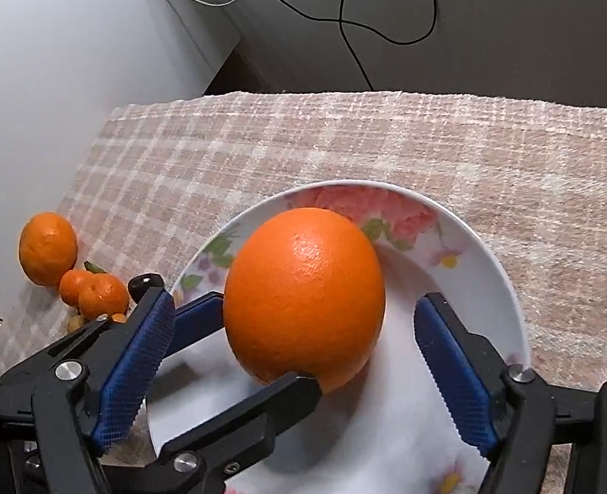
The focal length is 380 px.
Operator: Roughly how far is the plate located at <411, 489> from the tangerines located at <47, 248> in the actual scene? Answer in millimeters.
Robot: 343 mm
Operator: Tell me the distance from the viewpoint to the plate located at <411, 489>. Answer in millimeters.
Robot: 120 mm
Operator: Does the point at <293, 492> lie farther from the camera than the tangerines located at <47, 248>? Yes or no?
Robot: No
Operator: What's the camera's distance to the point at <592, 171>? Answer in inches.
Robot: 5.8 in
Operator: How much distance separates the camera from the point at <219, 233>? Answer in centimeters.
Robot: 19.8 cm
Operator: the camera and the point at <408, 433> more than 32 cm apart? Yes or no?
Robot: No
